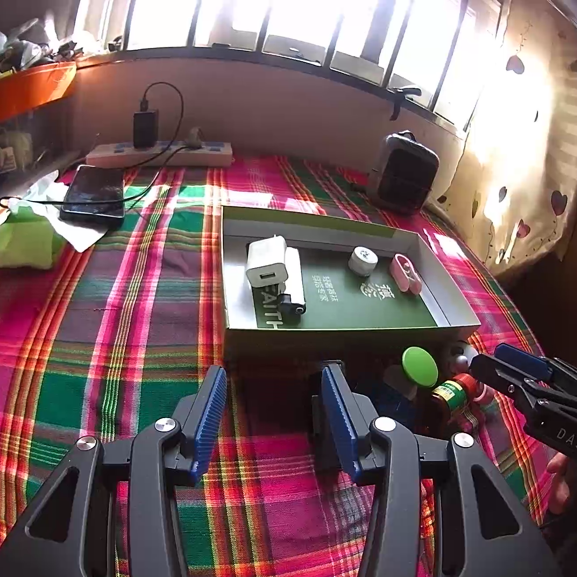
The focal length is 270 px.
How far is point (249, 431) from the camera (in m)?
0.15
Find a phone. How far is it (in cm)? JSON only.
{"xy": [93, 183], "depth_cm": 27.0}
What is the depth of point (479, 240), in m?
0.52
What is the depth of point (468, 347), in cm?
20.0
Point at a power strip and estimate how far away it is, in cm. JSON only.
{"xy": [120, 155], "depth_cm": 34.7}
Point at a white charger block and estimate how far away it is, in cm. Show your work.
Position in the image: (266, 269)
Edges: (246, 262), (284, 261)
Size in the image = sqrt((284 - 246)^2 + (262 - 261)^2) = 38 px
True size: about 3.1 cm
Depth = focal length * true size / size in the image = 270 * 3.1 / 38 = 22.0 cm
